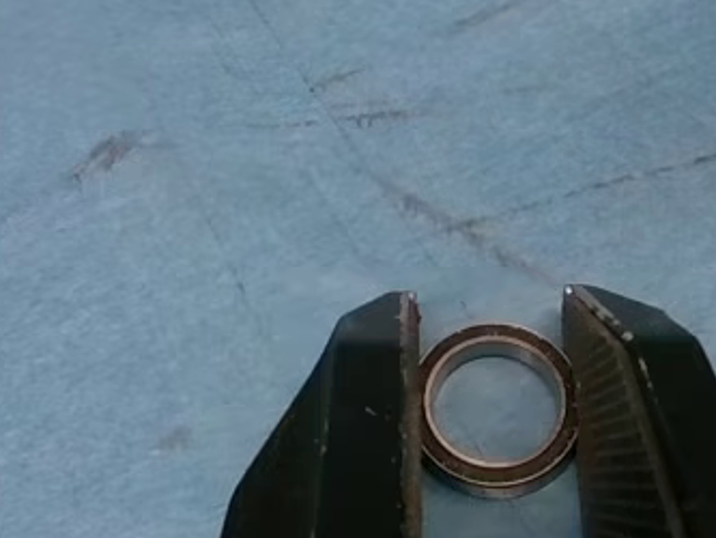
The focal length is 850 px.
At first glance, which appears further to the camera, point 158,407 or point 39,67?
point 39,67

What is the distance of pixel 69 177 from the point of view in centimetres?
13.1

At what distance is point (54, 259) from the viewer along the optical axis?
0.122m

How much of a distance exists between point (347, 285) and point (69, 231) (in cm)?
4.3

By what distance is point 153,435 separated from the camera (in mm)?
103

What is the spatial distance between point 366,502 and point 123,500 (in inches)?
1.72

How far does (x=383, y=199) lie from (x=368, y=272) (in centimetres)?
1.2

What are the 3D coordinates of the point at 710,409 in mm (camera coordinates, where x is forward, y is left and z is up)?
(73, -31, -13)

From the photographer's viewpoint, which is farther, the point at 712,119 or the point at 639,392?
the point at 712,119

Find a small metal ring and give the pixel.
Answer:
[497, 409]

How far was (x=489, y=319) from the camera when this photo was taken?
10.6 centimetres

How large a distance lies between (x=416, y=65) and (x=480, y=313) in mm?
47

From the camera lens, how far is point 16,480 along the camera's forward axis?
10.3 cm

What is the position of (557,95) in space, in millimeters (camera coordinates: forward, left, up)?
(126, -30, 26)

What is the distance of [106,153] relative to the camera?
133 mm

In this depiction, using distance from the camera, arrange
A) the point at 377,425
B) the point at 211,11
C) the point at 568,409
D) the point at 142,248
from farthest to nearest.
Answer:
the point at 211,11 > the point at 142,248 > the point at 568,409 > the point at 377,425

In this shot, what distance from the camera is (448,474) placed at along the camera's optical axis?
0.313 ft

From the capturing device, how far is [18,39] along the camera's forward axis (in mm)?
153
